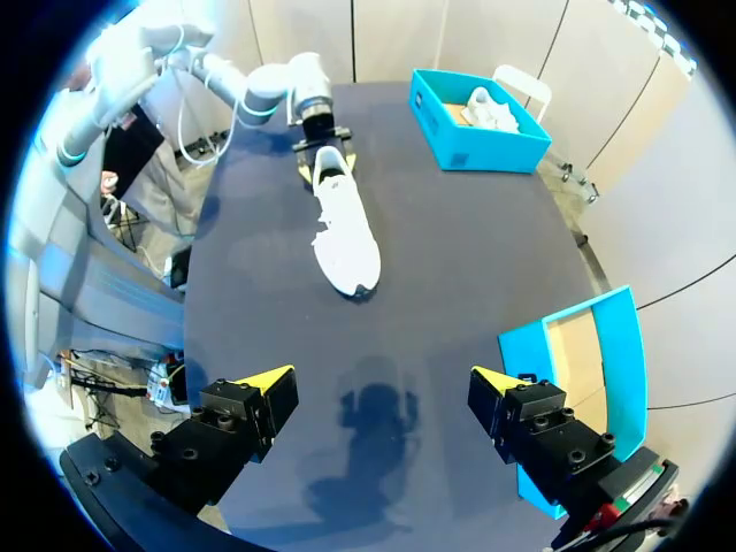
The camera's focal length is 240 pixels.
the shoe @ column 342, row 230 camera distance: 15 in.
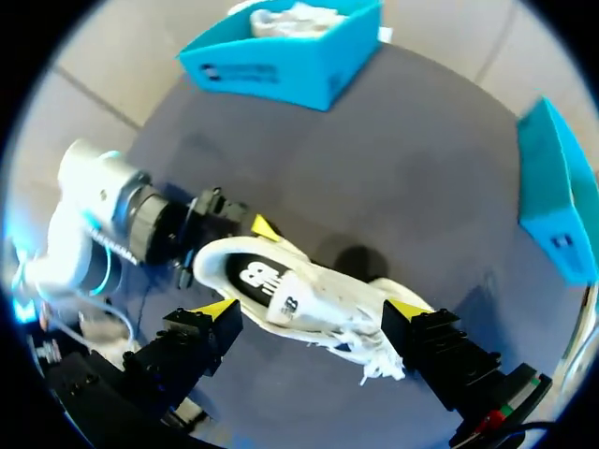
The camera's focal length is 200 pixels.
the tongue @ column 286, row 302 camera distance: 6 in.
